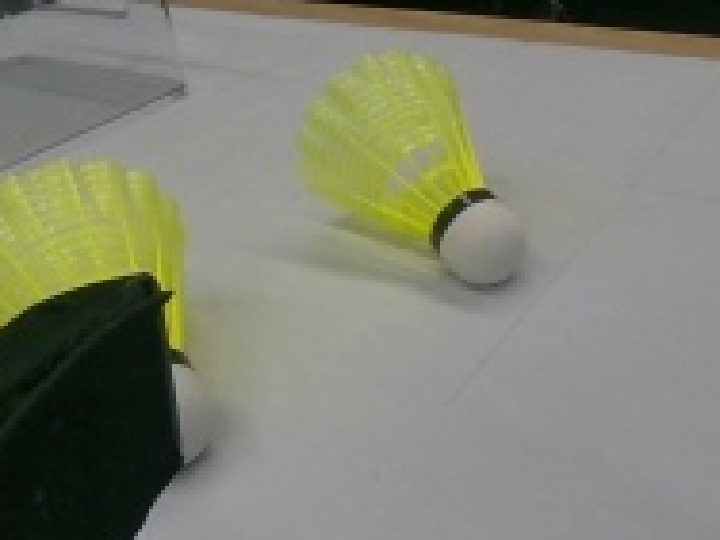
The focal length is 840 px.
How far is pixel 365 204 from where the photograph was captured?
277 millimetres

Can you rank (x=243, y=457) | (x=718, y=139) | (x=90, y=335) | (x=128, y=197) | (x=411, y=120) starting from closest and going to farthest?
(x=90, y=335) → (x=243, y=457) → (x=128, y=197) → (x=411, y=120) → (x=718, y=139)

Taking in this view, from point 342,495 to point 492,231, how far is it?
0.304 ft

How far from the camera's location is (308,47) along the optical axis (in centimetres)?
50.0

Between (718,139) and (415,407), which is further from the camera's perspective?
(718,139)

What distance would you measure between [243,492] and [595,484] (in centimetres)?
8.3

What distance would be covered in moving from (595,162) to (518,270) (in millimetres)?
84

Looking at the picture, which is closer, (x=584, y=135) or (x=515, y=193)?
(x=515, y=193)

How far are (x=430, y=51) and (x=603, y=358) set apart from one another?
0.940 ft

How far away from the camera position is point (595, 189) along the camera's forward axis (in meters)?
0.31

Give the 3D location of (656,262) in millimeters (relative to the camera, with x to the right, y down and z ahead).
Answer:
(96, -3, 258)

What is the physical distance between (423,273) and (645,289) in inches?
2.82

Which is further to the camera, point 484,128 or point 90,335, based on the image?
point 484,128

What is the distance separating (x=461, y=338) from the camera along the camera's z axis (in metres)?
0.24

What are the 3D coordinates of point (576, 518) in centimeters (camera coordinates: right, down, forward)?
(4.8, 5.5, 17.9)

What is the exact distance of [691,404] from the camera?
0.662ft

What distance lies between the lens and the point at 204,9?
598 mm

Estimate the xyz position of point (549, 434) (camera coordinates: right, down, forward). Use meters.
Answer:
(0.047, 0.041, 0.202)

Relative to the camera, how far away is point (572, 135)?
1.142 ft

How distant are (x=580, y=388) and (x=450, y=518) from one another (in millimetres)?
53

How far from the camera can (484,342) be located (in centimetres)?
23.8

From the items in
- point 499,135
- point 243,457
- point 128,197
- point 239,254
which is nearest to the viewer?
point 243,457

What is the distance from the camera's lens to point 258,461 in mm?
212
